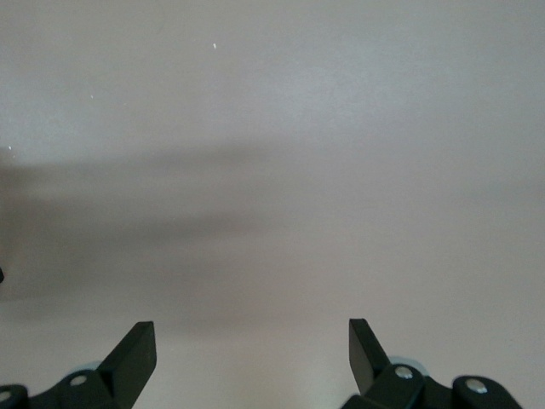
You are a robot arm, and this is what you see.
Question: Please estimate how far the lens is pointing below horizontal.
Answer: 75 degrees

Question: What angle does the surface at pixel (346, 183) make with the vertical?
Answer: 90 degrees

